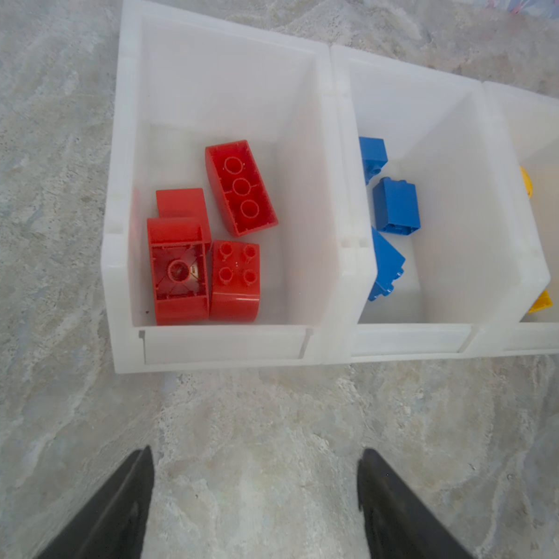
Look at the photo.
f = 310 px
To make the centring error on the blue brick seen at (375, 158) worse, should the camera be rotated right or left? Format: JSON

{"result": "left"}

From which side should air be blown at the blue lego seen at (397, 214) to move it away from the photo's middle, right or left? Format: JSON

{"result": "left"}

